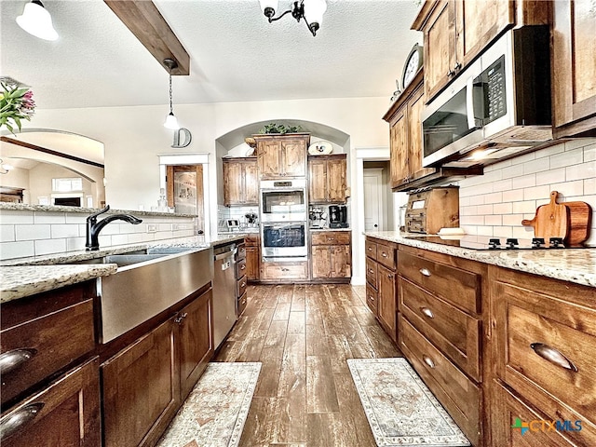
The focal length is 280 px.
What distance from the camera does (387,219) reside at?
20.4ft

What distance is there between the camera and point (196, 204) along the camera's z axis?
5453mm

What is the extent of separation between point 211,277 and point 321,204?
10.9 ft

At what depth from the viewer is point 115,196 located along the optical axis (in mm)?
4781

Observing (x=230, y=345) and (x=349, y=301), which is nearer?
(x=230, y=345)

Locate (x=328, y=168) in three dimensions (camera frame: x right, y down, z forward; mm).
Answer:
(530, -970, 4957)

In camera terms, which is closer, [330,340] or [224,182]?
[330,340]

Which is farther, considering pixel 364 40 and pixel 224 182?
pixel 224 182

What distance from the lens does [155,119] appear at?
15.5 feet

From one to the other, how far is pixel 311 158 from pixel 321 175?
0.35m

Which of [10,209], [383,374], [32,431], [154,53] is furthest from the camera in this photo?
[154,53]

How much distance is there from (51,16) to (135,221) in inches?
104

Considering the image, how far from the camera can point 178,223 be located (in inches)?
114

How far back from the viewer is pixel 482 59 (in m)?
1.33

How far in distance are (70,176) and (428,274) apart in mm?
10274

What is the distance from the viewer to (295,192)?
4.66 metres

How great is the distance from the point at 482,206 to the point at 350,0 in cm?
215

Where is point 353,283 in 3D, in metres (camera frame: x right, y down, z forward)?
(0.90, 0.97, 4.59)

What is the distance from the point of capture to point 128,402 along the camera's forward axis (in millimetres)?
1004

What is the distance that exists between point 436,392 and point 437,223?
4.41 ft

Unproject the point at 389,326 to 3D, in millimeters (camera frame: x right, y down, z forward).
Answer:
(722, 810, 2229)

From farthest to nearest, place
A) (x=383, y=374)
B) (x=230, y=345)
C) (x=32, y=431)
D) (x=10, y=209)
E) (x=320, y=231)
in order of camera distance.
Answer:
(x=320, y=231), (x=230, y=345), (x=383, y=374), (x=10, y=209), (x=32, y=431)

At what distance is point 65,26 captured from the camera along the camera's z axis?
2.80 meters
